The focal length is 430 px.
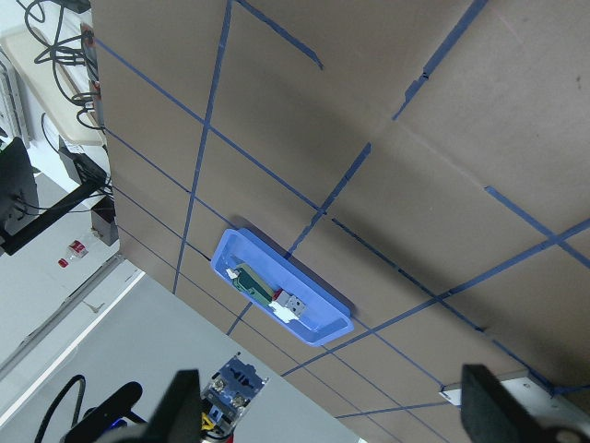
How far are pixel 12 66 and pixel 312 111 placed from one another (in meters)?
0.970

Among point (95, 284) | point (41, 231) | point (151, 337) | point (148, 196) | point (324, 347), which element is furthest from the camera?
point (151, 337)

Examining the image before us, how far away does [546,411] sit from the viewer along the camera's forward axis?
74.3 centimetres

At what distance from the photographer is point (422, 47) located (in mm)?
425

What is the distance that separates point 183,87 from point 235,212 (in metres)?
0.277

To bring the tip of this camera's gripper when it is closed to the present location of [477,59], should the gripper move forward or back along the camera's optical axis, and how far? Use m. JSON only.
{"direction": "forward", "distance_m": 0.245}

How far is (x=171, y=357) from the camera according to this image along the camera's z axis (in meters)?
2.273

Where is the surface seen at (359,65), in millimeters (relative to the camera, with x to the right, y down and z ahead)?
(67, -171, 477)

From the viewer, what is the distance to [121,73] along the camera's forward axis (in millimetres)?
735

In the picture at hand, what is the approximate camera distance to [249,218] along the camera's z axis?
0.844m

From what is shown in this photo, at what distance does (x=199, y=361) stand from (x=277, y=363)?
104.2 cm

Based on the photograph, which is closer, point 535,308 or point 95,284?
point 535,308

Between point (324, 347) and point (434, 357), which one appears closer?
point (434, 357)

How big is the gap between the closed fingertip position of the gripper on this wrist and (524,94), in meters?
0.364

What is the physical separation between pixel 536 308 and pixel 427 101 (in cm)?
34.2

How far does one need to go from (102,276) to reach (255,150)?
976 mm

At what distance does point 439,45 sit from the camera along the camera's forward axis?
0.415 m

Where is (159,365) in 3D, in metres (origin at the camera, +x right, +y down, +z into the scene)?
(-0.739, 0.775, 2.241)

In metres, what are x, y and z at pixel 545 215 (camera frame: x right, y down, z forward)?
(0.278, -0.003, 0.483)

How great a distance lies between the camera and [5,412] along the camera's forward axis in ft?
6.583

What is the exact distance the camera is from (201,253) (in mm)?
1103

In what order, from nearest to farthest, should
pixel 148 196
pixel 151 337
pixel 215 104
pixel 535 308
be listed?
pixel 535 308, pixel 215 104, pixel 148 196, pixel 151 337

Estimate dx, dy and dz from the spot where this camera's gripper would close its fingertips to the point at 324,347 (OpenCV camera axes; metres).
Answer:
(0.050, 0.273, 0.943)

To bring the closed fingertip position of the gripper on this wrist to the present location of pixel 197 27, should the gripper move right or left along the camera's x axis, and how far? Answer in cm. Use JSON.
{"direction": "left", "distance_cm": 14.7}

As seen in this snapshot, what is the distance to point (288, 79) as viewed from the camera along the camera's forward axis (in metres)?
0.547

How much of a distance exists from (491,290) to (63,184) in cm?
145.3

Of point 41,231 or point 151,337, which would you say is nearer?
point 41,231
